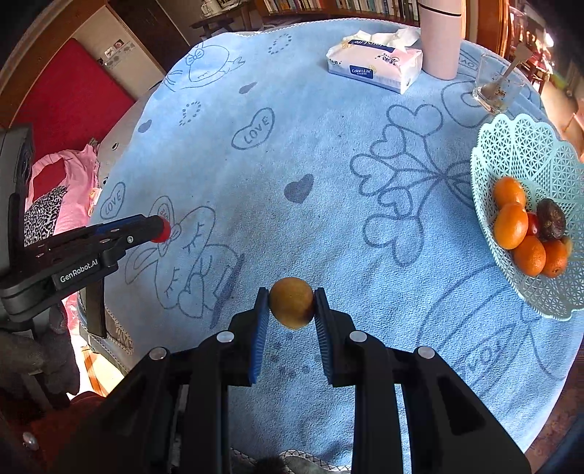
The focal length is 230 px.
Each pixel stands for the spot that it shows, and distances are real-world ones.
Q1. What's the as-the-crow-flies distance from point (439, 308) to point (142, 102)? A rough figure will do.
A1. I get 271cm.

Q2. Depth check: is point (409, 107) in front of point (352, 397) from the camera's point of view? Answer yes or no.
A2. No.

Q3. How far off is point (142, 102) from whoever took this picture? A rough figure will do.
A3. Approximately 166cm.

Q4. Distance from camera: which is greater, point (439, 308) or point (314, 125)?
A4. The more distant is point (314, 125).

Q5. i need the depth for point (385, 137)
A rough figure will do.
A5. Roughly 22cm from the viewpoint.

